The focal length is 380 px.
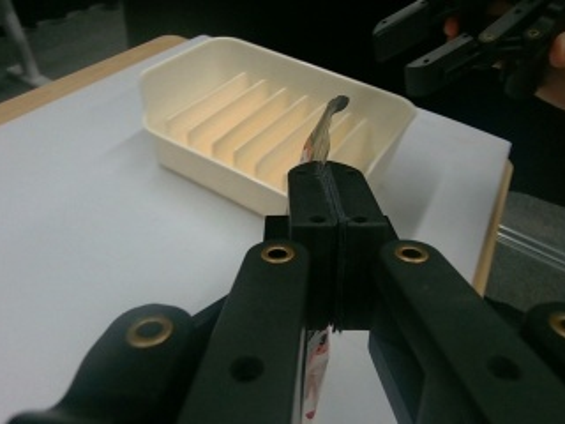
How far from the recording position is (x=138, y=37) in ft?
4.776

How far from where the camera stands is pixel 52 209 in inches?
13.93

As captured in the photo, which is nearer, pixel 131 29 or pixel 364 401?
pixel 364 401

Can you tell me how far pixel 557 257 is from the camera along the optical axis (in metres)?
1.263

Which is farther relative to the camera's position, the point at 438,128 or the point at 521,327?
the point at 438,128

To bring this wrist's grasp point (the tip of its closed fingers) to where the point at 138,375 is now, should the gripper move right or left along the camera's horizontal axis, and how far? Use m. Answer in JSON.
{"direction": "left", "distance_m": 0.029}

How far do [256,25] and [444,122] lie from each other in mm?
806

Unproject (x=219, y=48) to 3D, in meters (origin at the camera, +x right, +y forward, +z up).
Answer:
(-0.069, 0.424, 0.180)

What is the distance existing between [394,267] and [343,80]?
0.335 m

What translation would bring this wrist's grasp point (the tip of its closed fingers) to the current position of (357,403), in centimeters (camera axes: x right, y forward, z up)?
(4.1, 14.4, -13.2)

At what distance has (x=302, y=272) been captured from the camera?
0.073 metres

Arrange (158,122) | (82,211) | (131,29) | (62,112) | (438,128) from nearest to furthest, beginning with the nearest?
(82,211)
(158,122)
(62,112)
(438,128)
(131,29)

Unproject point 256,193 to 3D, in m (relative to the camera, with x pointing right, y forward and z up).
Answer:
(-0.022, 0.333, 0.016)

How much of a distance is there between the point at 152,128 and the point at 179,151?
41mm

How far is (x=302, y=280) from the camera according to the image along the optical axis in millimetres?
71

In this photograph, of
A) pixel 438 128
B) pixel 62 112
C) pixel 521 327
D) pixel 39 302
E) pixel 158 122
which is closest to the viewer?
pixel 521 327

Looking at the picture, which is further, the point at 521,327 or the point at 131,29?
the point at 131,29

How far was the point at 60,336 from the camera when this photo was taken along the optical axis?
27.1cm

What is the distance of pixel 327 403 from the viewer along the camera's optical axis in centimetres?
25.1

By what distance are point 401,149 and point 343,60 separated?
0.683 meters

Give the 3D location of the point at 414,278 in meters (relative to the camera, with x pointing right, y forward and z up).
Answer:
(0.024, 0.070, -0.012)

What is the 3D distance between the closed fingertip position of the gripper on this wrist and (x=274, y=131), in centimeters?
27.7

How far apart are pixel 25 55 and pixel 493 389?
2.077 metres

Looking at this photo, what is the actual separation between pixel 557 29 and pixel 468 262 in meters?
0.200

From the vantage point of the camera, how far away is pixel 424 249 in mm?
78

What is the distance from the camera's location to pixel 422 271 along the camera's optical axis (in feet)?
0.236

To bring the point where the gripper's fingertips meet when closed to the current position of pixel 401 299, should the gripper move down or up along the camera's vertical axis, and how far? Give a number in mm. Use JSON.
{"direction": "down", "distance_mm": 20}
